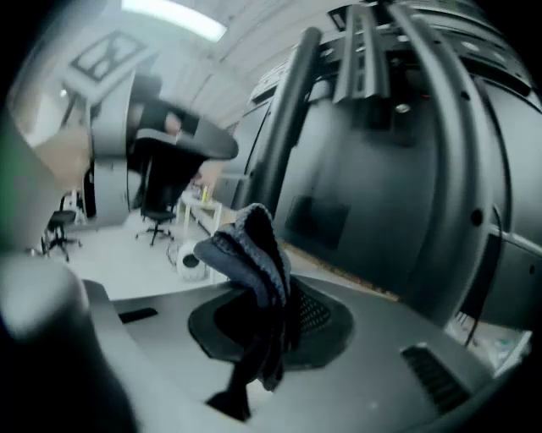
what depth is the blue-grey knitted cloth seen at (254, 254) at
Answer in a sentence. Answer: The estimated depth of the blue-grey knitted cloth seen at (254, 254) from the camera is 0.07 meters.
what depth is the stand tube seen at (283, 135) at
Answer in a sentence. Answer: The estimated depth of the stand tube seen at (283, 135) from the camera is 0.16 meters.
what depth is the spot at pixel (203, 227) at
Answer in a sentence. Answer: The estimated depth of the spot at pixel (203, 227) from the camera is 3.06 meters.
what depth is the spot at pixel (156, 234) at
Answer in a sentence. Answer: The estimated depth of the spot at pixel (156, 234) from the camera is 1.99 meters.
what depth is the spot at pixel (184, 248) at
Answer in a sentence. Answer: The estimated depth of the spot at pixel (184, 248) from the camera is 1.22 meters.
what depth is the spot at pixel (342, 117) at
Answer in a sentence. Answer: The estimated depth of the spot at pixel (342, 117) from the camera is 0.18 meters.
Is the spot at pixel (268, 105) less than 0.7 meters out from the lens? (yes/no) Answer: yes
